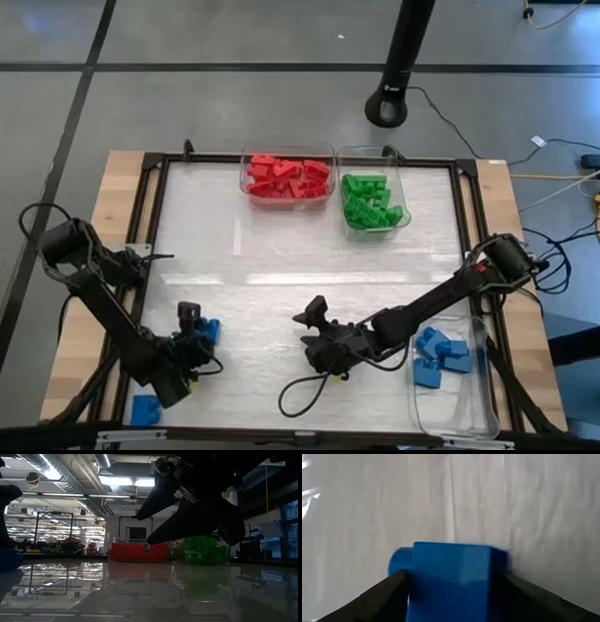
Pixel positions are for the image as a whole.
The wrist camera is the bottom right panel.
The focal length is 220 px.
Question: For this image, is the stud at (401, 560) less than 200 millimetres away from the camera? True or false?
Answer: true

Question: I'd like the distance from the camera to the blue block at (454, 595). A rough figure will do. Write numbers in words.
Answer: one hundred one millimetres

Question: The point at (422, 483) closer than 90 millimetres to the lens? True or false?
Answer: false

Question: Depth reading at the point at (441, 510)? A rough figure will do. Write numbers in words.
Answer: one hundred thirty-nine millimetres

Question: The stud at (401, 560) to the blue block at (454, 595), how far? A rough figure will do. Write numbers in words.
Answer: thirty-four millimetres

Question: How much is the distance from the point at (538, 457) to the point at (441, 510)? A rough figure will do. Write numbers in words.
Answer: sixty millimetres

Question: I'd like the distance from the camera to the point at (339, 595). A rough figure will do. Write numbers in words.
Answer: one hundred fifty-eight millimetres

